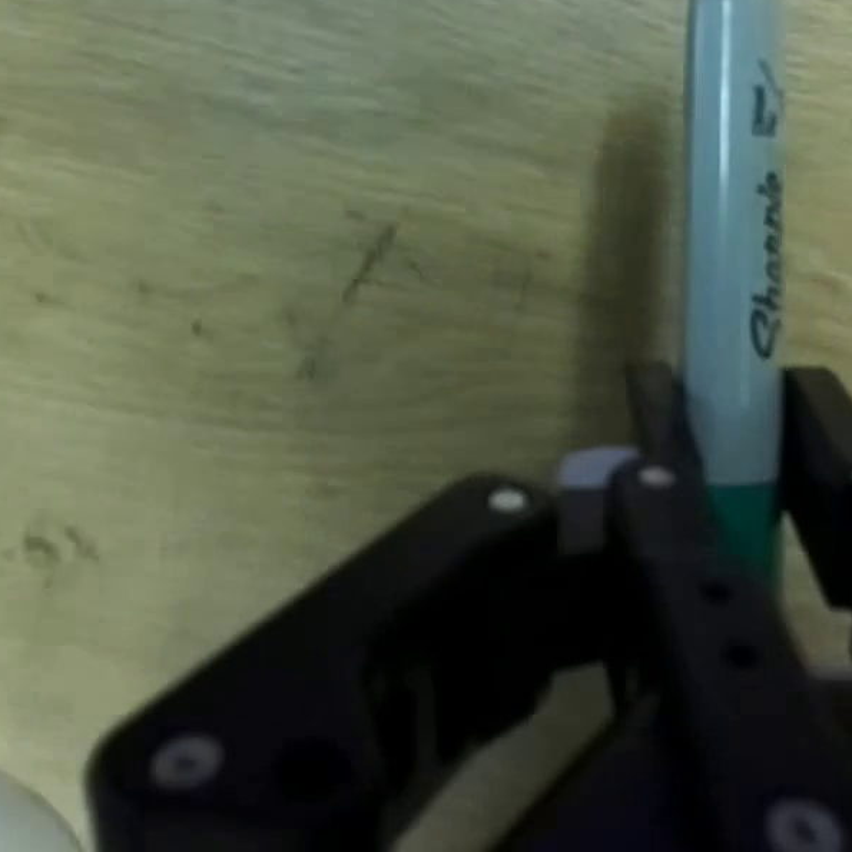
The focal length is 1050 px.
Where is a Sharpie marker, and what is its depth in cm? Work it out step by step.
Position in the image: (732, 179)
Edges: (680, 252), (780, 253)
Span in the image = sqrt((780 - 680)^2 + (253 - 252)^2) = 100 px
Actual span: about 1.5 cm
Distance = focal length * actual span / span in the image = 1050 * 1.5 / 100 = 15.8 cm
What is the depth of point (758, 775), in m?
0.073
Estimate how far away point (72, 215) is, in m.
0.236
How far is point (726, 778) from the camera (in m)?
0.073
